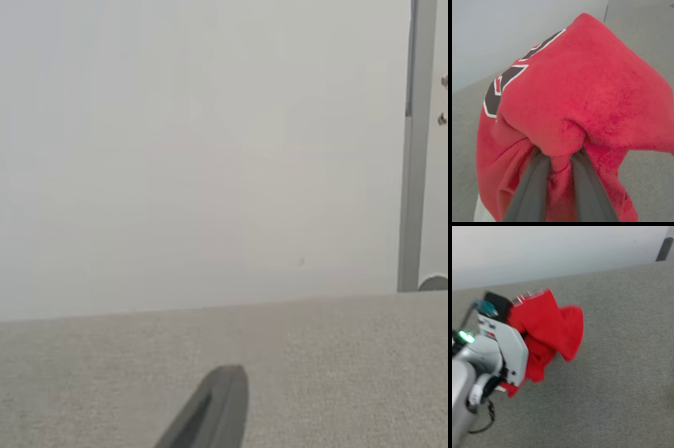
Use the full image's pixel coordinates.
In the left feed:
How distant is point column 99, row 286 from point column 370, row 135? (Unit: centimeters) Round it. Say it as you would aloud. Twenty-nine centimetres
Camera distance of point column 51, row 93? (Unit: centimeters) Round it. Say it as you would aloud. Fifty-five centimetres
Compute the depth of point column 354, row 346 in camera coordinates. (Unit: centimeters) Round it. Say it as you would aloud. Thirty-nine centimetres
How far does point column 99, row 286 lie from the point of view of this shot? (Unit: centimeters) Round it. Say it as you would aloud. Sixty-two centimetres
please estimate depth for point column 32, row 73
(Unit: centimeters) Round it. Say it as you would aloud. Fifty-four centimetres
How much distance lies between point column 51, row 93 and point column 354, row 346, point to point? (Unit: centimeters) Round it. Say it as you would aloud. Thirty-two centimetres
